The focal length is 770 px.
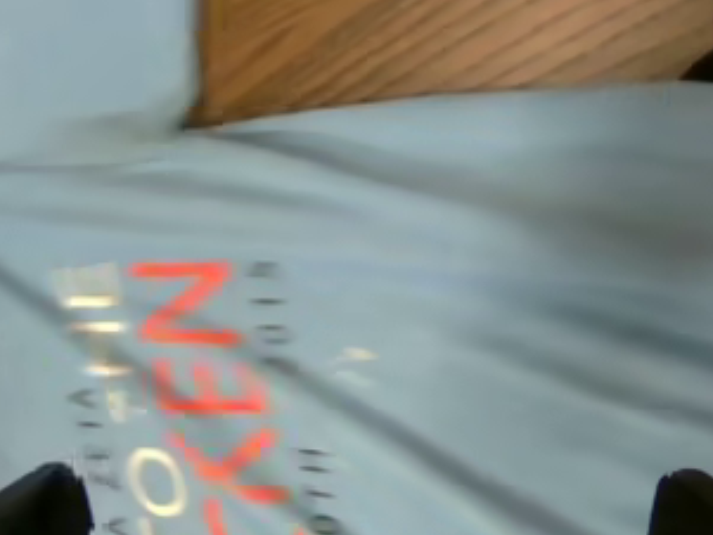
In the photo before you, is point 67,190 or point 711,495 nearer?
point 711,495

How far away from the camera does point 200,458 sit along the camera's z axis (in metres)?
0.411

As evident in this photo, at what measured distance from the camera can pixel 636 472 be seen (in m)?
0.341

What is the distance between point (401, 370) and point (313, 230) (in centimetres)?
7.8

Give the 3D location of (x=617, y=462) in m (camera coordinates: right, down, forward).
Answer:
(0.116, 0.086, 0.343)

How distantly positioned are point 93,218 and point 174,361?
85 mm

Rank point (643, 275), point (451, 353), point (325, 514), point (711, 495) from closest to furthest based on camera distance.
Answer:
point (711, 495) → point (643, 275) → point (451, 353) → point (325, 514)

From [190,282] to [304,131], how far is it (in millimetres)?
100

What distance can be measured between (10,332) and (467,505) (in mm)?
266

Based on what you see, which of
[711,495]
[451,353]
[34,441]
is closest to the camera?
[711,495]

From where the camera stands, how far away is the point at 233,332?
0.391 m

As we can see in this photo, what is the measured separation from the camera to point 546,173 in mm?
326

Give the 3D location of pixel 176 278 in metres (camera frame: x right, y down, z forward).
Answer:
(-0.092, 0.005, 0.395)

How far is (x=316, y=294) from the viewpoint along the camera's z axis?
1.224 ft

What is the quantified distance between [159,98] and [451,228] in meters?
0.157

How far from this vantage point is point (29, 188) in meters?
0.411

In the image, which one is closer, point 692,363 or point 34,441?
point 692,363

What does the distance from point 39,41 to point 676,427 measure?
0.358 metres

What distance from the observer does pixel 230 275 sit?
0.385 metres

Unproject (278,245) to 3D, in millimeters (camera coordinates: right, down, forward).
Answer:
(-38, -11, 374)

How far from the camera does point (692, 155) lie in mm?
305

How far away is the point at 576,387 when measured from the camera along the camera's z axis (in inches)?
13.47

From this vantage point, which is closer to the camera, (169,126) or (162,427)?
(169,126)
